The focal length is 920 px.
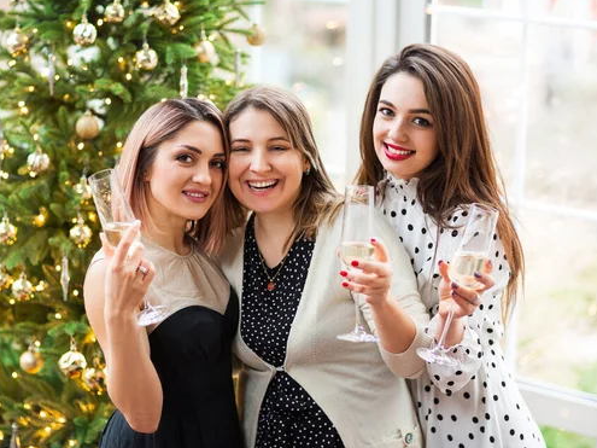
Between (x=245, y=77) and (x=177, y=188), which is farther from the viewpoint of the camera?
(x=245, y=77)

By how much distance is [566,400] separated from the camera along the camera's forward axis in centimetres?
317

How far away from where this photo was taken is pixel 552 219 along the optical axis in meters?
3.19

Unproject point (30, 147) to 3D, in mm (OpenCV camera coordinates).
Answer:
(-810, -230, 2778)

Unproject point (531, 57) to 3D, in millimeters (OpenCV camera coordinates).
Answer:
(788, -563, 3139)

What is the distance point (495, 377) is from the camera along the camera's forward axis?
217 centimetres

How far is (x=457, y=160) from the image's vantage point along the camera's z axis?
213 centimetres

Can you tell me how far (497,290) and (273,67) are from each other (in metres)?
1.98

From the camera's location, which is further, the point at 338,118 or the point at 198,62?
the point at 338,118

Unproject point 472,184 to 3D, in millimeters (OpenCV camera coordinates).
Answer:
(411, -94, 2190)

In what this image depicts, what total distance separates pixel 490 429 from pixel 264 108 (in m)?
0.91

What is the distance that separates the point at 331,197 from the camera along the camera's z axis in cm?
225

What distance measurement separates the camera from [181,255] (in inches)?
87.4

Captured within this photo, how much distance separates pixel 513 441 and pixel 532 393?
116cm

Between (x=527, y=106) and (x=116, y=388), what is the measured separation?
184 cm

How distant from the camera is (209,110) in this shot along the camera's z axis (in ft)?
7.10

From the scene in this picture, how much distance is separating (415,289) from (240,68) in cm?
159

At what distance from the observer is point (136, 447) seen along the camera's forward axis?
2137 mm

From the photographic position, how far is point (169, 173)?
210cm

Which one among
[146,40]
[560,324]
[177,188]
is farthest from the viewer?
[560,324]

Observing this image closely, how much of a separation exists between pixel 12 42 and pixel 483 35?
5.19 feet

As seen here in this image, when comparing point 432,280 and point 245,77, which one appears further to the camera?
point 245,77

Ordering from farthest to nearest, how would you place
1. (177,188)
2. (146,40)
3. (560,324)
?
(560,324), (146,40), (177,188)
